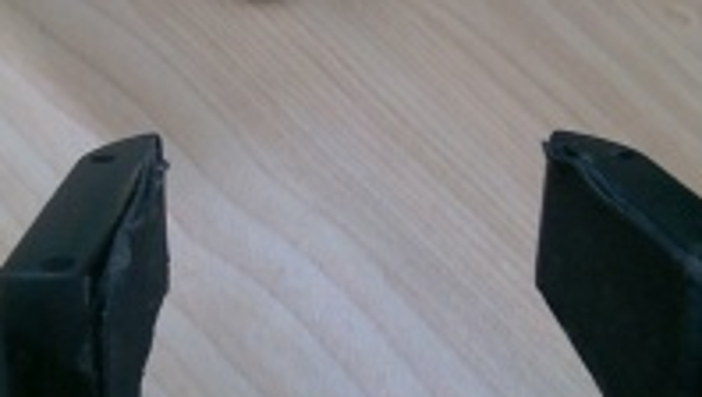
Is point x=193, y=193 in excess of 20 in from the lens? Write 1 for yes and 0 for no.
0

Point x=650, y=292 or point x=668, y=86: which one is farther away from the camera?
point x=668, y=86

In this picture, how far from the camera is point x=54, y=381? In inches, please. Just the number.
2.7

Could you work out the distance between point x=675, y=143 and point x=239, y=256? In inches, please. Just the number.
5.8

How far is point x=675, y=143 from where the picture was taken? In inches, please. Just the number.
9.9

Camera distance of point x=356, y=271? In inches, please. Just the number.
7.8

